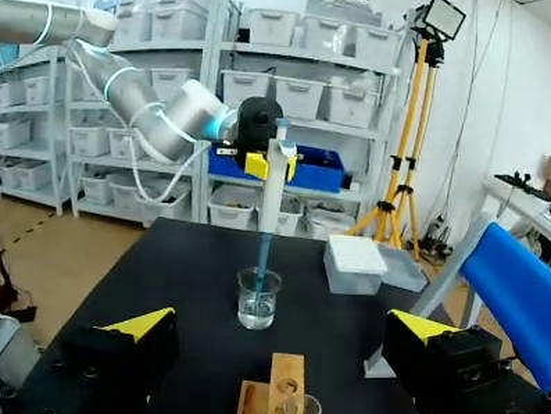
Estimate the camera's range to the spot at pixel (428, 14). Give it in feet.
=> Estimated at 4 feet.
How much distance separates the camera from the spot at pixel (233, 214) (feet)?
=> The depth is 6 feet.
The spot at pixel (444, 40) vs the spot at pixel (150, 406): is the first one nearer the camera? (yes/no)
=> no
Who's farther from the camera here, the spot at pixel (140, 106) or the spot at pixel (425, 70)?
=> The spot at pixel (425, 70) sits farther back.
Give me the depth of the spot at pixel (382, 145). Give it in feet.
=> I'd say 7 feet.
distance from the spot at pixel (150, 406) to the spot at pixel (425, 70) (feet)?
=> About 8 feet apart.
